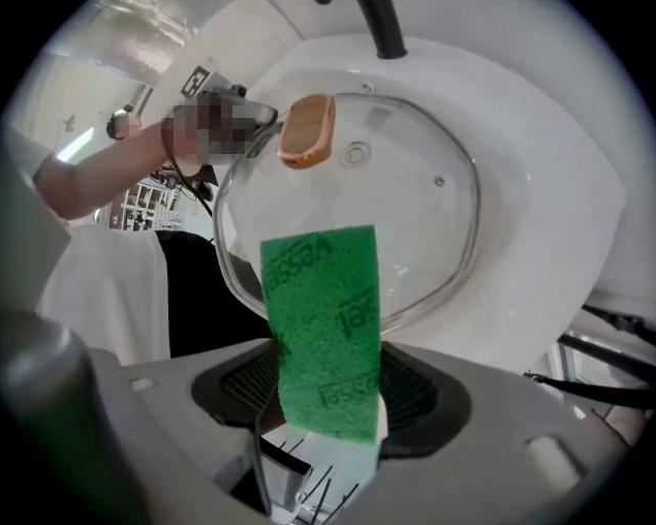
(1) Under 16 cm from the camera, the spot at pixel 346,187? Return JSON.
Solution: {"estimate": false}
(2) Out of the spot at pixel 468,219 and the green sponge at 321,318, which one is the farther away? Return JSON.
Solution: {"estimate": "spot at pixel 468,219"}
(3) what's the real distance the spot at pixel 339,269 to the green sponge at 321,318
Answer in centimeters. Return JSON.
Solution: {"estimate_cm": 2.7}
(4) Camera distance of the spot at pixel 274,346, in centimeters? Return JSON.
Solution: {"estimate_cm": 7.8}
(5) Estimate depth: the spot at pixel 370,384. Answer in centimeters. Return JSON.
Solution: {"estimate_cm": 7.2}
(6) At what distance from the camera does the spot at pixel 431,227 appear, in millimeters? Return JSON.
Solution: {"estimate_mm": 199}
